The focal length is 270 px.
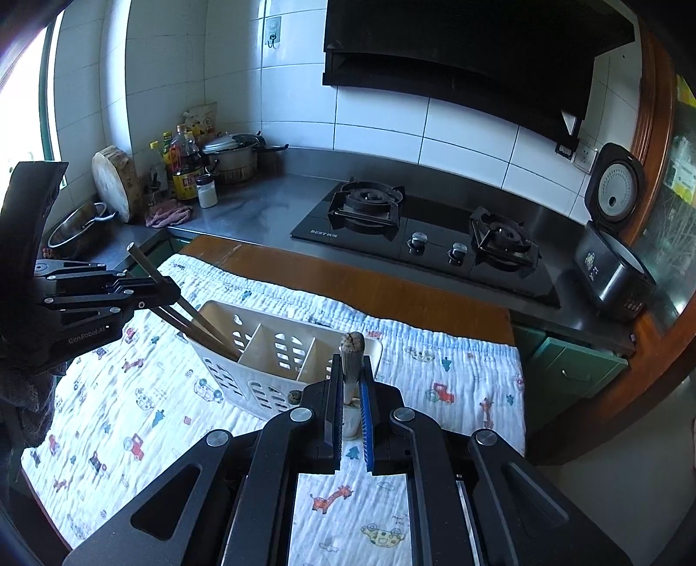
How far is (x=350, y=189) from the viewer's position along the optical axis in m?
0.81

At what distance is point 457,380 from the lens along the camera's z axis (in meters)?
0.38

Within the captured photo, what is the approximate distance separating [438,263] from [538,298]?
0.956 feet

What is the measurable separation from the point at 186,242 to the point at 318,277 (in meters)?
0.50

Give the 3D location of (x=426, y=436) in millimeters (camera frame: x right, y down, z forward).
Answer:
(23, 40, 67)

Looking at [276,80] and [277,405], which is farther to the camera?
[276,80]

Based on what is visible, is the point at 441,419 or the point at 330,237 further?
the point at 330,237

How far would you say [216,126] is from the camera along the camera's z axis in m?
0.95

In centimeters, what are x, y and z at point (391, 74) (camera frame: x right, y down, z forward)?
(14.4, -71.4, 63.4)

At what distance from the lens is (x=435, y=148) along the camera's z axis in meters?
0.81

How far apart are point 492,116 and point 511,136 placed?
96 mm

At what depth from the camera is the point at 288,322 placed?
0.26 metres

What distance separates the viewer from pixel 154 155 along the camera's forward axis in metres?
0.70

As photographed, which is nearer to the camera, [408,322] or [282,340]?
[282,340]

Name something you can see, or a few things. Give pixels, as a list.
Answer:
- pale chopstick (351,348)

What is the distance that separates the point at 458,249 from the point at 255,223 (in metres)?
0.55

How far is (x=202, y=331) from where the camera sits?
0.817 ft

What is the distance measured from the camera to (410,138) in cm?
81.8
